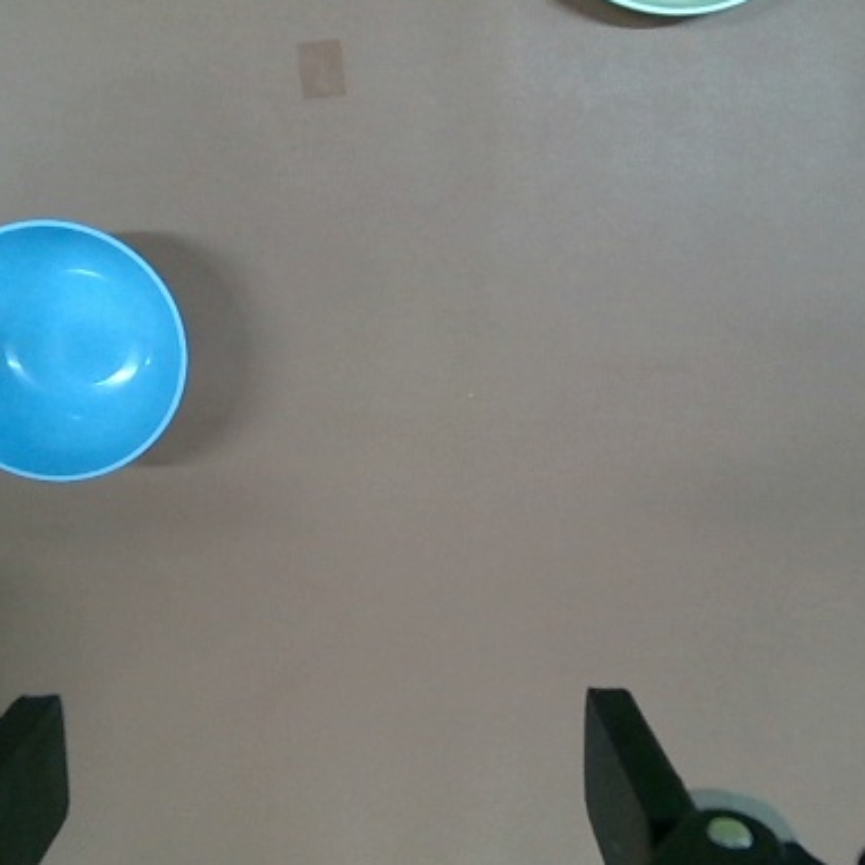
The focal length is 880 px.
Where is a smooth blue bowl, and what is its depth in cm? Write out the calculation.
Position in the image: (48, 331)
Edges: (52, 220), (52, 478)
Size in the image = 478 − 220 = 258 px
Physical size ≈ 13.4 cm
Distance = focal length × physical size ÷ size in the image = 880 × 13.4 ÷ 258 = 45.7 cm
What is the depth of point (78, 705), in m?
0.542
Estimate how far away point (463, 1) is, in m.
0.475
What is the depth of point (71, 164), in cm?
48.0
